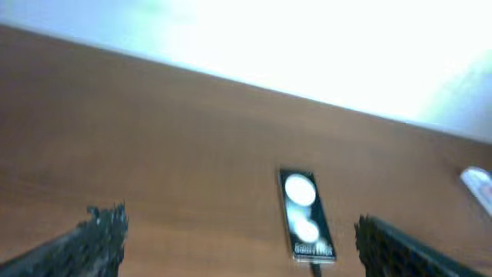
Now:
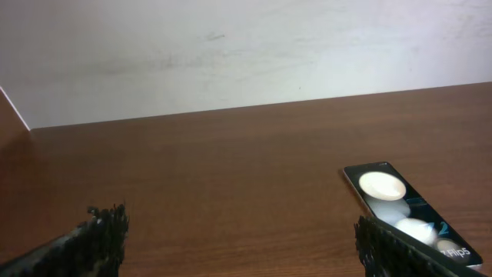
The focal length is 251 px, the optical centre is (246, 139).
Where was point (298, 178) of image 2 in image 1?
[242, 166]
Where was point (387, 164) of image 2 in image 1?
[311, 174]
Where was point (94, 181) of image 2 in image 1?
[52, 114]
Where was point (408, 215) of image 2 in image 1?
[308, 219]
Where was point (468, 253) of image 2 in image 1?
[331, 250]
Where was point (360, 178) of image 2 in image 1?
[287, 179]
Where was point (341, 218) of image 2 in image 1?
[263, 209]
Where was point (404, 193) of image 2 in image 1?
[313, 202]
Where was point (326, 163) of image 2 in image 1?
[267, 159]
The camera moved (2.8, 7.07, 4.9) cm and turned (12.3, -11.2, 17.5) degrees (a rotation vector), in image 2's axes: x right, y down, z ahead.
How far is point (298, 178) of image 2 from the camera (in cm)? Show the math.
Same point in image 1: (242, 166)
Lens distortion: small
Corrected for the turn = (242, 166) rotated by (-12.3, 11.2, -17.5) degrees = (310, 215)
Parallax in y = 215 - 178 = 37 px
Pixels from centre = 215 - 139 = 76 px
Depth = (focal length * move down - pixels from centre * move ahead) / parallax = (251 * 7.07 - 76 * 4.9) / 37 = (1774.57 - 372.4) / 37 = 1402.17 / 37 = 37.9 cm
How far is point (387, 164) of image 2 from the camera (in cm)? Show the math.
Same point in image 1: (311, 174)
Lens distortion: small
Corrected for the turn = (311, 174) rotated by (-12.3, 11.2, -17.5) degrees = (389, 203)
Parallax in y = 203 - 164 = 39 px
Pixels from centre = 203 - 139 = 64 px
Depth = (focal length * move down - pixels from centre * move ahead) / parallax = (251 * 7.07 - 64 * 4.9) / 39 = (1774.57 - 313.6) / 39 = 1460.97 / 39 = 37.5 cm
